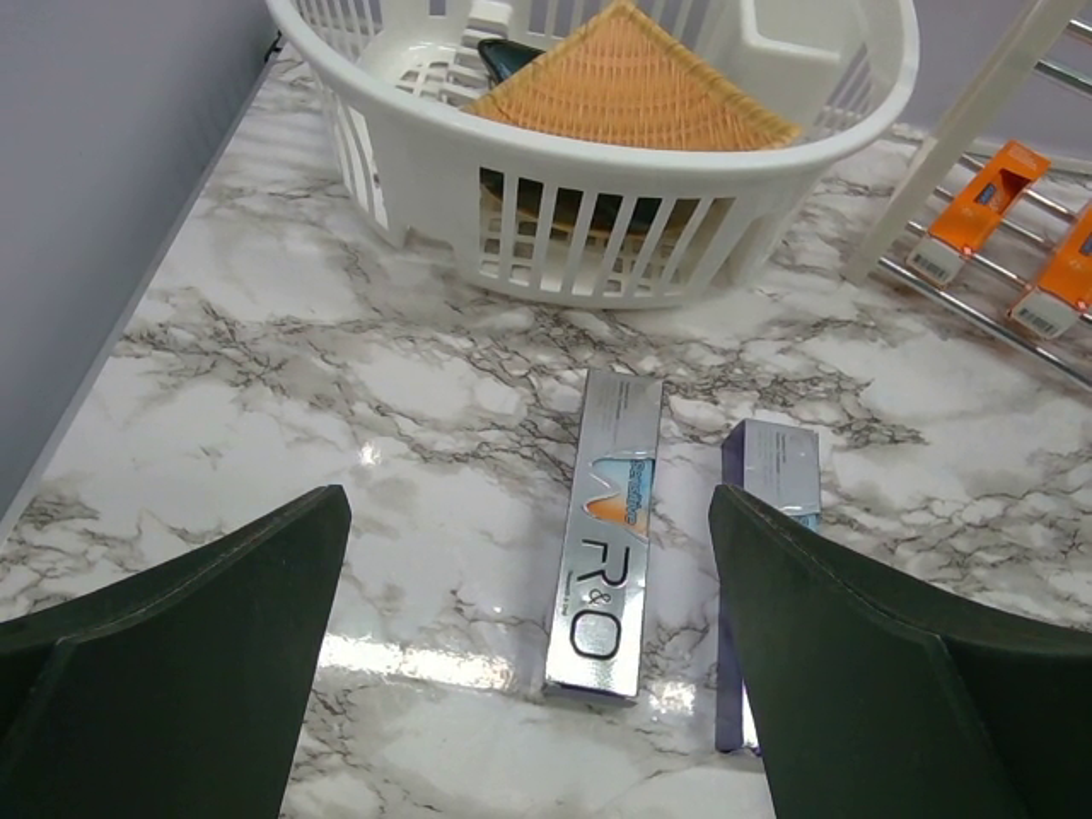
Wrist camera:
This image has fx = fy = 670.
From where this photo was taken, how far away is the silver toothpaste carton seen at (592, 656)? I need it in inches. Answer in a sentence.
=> Looking through the camera, the silver toothpaste carton seen at (592, 656) is about 13.0 inches away.
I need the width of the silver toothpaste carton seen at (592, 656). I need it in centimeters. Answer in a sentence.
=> To fit around the silver toothpaste carton seen at (592, 656), the fingers should spread 4.5 centimeters.
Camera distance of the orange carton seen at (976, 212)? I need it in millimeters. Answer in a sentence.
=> The orange carton seen at (976, 212) has a depth from the camera of 489 millimeters.
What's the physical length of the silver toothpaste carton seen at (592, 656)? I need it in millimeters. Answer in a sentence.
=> At full length, the silver toothpaste carton seen at (592, 656) measures close to 185 millimeters.
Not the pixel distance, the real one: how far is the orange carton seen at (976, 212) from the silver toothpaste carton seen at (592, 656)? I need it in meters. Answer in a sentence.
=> The distance separating the orange carton seen at (976, 212) and the silver toothpaste carton seen at (592, 656) is roughly 0.430 meters.
